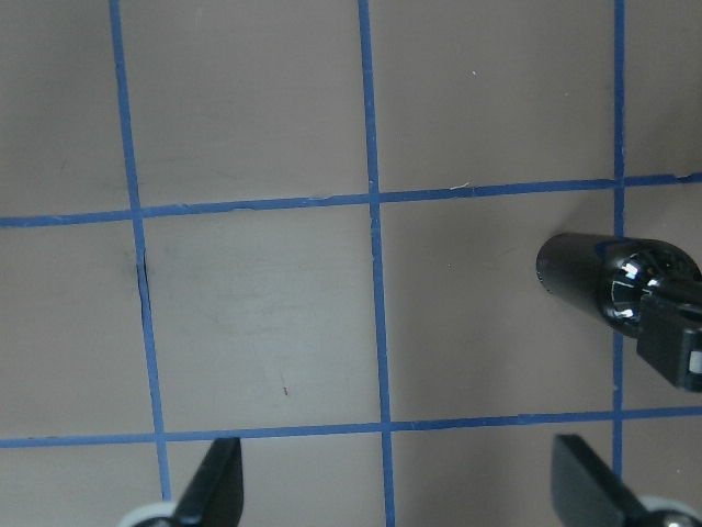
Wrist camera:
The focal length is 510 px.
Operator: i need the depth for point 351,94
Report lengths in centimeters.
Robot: around 49.6 cm
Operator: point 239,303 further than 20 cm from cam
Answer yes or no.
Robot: yes
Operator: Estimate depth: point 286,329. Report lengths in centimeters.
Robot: around 52.5 cm
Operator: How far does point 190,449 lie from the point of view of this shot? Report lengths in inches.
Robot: around 21.4 in
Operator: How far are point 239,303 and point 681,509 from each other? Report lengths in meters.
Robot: around 0.517 m
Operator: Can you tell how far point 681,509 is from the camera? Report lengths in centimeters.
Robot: around 53.6 cm
